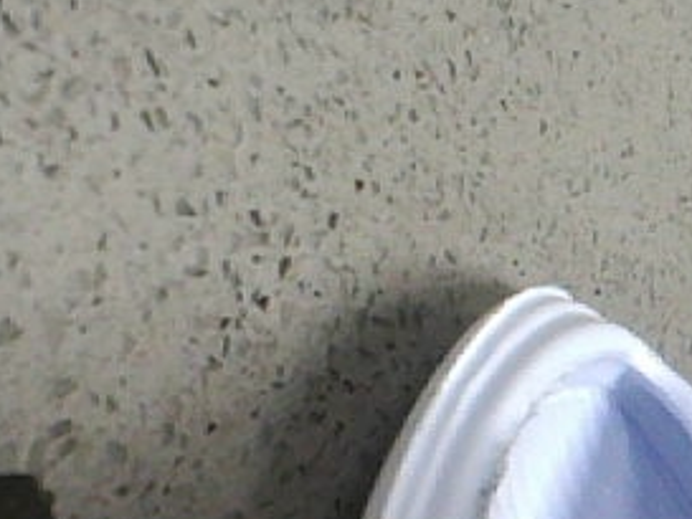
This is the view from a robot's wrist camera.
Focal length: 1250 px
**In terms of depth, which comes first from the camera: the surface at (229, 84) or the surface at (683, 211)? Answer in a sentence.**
That's the surface at (229, 84).

